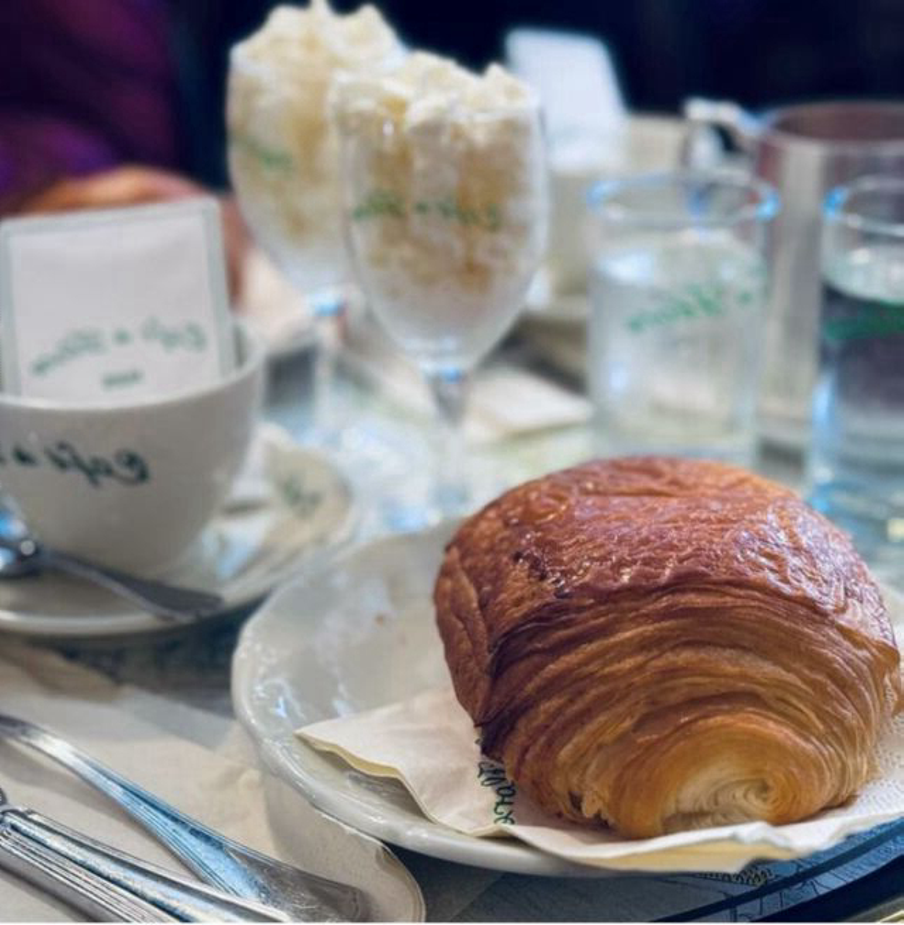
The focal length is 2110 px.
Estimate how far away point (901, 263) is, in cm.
64.7
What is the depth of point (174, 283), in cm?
67.0
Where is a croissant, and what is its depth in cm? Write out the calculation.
Position in the image: (667, 647)
Edges: (438, 583), (896, 706)
Span in pixels = √((896 − 438)² + (706 − 583)²) = 474 px
Actual span ≈ 11.5 cm
Distance = focal length × actual span ÷ span in pixels = 2110 × 11.5 ÷ 474 = 51.2 cm
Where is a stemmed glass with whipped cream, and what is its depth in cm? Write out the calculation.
Position in the image: (441, 218)
Edges: (432, 57), (462, 510)
Span in pixels = √((462 − 432)² + (510 − 57)²) = 454 px
Actual span ≈ 13.8 cm
Distance = focal length × actual span ÷ span in pixels = 2110 × 13.8 ÷ 454 = 64.1 cm
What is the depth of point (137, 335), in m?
0.667
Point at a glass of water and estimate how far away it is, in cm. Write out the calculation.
Position in the image: (677, 312)
Edges: (674, 454), (682, 171)
Span in pixels = √((682 − 674)² + (454 − 171)²) = 283 px
Actual span ≈ 9.8 cm
Distance = focal length × actual span ÷ span in pixels = 2110 × 9.8 ÷ 283 = 73.1 cm
